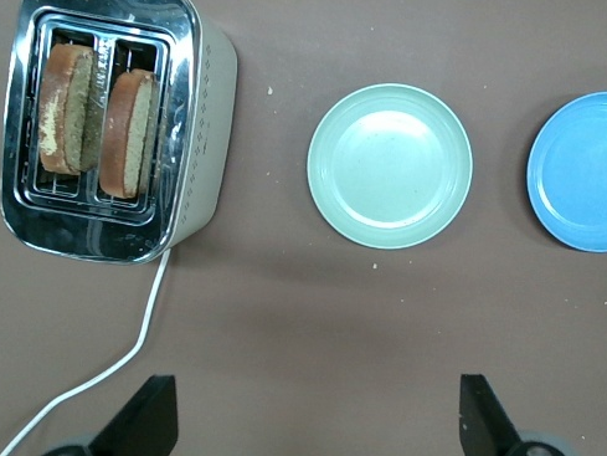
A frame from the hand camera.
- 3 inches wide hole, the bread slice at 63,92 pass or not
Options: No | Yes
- Yes
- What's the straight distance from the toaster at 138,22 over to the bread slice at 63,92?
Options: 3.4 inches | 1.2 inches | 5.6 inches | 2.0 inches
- 3.4 inches
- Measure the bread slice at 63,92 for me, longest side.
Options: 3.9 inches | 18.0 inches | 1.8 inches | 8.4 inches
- 3.9 inches
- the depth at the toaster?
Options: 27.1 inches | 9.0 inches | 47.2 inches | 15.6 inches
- 15.6 inches
